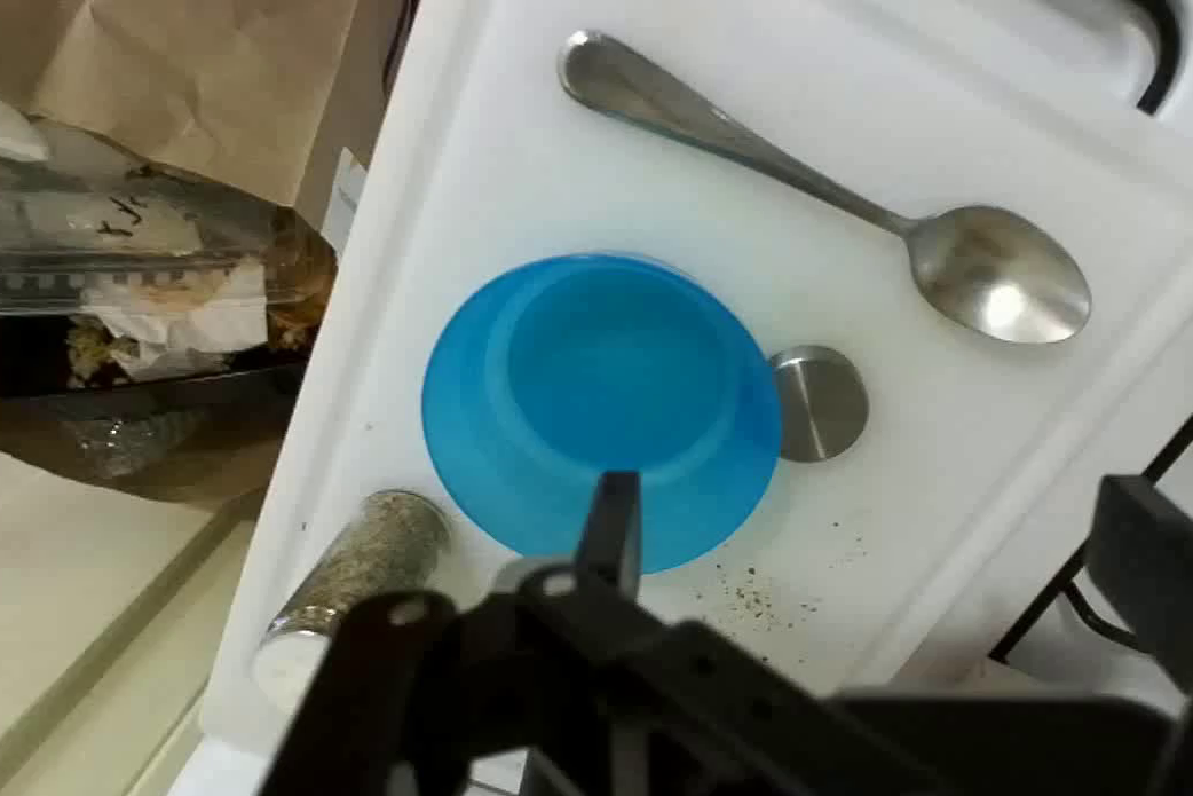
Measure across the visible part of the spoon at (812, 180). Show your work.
True size ≈ 19.2 cm
Edge pixels: (561, 55), (1087, 318)
Size in pixels = sqrt((1087 - 561)^2 + (318 - 55)^2) = 588 px
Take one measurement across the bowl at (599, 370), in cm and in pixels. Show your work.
True size ≈ 12.8 cm
Edge pixels: (424, 384), (780, 434)
Size in pixels = sqrt((780 - 424)^2 + (434 - 384)^2) = 359 px
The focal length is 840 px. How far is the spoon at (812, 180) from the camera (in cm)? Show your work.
Distance = focal length * true size / size in pixels = 840 * 19.2 / 588 = 27.4 cm
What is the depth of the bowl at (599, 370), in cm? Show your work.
Distance = focal length * true size / size in pixels = 840 * 12.8 / 359 = 29.9 cm
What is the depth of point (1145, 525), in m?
0.14
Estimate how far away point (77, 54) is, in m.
0.39
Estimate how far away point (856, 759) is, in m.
0.07
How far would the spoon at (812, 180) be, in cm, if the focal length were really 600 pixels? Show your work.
Distance = focal length * true size / size in pixels = 600 * 19.2 / 588 = 19.6 cm
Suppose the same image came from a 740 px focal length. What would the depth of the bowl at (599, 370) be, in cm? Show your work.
Distance = focal length * true size / size in pixels = 740 * 12.8 / 359 = 26.4 cm
